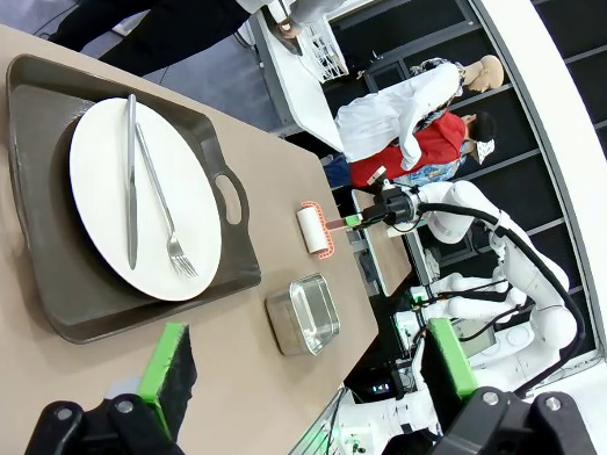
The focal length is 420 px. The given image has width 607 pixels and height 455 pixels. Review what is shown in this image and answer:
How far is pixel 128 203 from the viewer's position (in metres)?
0.441

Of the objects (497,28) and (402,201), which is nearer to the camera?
(402,201)

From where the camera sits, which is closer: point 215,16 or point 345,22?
point 215,16

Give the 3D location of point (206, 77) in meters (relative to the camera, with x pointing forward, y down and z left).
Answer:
(2.603, -0.984, 0.641)

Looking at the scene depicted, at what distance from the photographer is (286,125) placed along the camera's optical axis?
4.579 ft

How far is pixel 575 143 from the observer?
11.722 feet

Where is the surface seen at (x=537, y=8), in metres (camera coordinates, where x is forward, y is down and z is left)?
(3.593, -2.317, -2.516)

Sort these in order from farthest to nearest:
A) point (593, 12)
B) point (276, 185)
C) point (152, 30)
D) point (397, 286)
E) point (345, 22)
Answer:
point (345, 22)
point (593, 12)
point (397, 286)
point (152, 30)
point (276, 185)

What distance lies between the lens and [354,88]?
456.9 cm

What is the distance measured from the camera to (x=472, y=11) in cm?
403.4

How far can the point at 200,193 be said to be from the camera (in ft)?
1.885

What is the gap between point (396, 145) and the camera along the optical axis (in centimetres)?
213.1

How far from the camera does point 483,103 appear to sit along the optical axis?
4042 mm

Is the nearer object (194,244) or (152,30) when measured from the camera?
(194,244)

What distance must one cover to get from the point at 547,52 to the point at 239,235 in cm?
433.6

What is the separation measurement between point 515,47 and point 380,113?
9.514 ft

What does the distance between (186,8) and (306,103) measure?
63.3 cm

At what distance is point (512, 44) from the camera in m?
3.725

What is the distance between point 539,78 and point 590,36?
0.837 m

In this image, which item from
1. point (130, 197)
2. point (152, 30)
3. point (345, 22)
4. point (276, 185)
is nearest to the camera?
point (130, 197)

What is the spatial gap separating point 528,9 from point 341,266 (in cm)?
414.6

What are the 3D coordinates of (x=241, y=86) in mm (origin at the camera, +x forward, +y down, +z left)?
(3095, -1080, 473)

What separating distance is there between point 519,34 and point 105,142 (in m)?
4.515
